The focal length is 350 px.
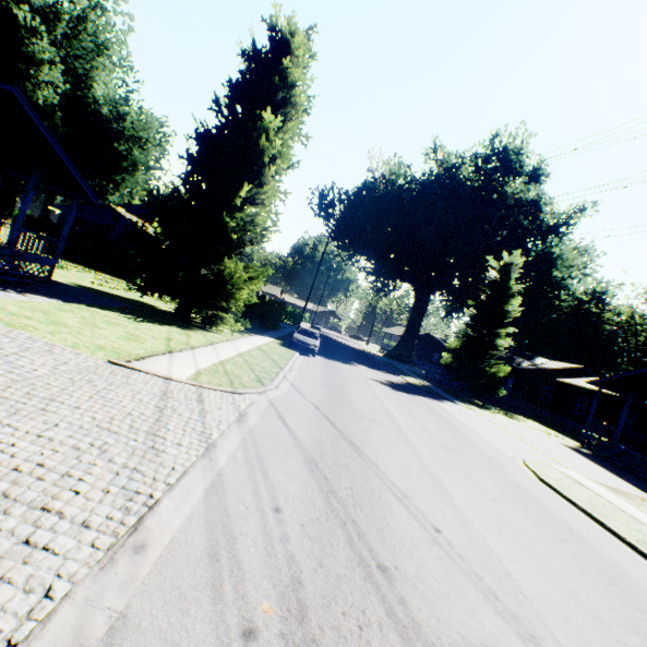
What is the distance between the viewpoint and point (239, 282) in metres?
18.3

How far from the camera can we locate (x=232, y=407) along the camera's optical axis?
777 centimetres

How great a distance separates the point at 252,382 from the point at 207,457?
5167 millimetres

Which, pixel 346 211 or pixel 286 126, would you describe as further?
pixel 346 211

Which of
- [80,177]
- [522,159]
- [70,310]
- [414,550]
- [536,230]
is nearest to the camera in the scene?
[414,550]

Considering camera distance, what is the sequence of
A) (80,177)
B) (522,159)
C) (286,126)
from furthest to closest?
(522,159)
(286,126)
(80,177)

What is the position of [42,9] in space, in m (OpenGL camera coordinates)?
(-17.77, 19.83, -21.44)

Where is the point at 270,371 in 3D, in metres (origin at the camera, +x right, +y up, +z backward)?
(-1.99, -1.77, -12.88)

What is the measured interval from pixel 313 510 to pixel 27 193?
677 inches

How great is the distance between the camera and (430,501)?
652 cm

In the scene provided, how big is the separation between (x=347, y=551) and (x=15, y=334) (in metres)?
8.38

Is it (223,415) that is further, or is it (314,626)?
(223,415)

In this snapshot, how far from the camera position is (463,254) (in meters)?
48.2

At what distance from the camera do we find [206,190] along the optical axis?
17.8 meters

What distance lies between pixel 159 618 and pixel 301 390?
956 cm

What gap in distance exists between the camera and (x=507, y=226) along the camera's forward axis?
52.7m

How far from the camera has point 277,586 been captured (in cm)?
332

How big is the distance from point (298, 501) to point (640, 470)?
23523mm

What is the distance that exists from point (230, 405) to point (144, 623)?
5.38 m

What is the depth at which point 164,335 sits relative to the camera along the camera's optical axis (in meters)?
13.3

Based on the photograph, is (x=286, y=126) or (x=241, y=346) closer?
(x=241, y=346)

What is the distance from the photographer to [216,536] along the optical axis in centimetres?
368

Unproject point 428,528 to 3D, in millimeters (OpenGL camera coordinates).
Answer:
(1613, -3167, -5466)
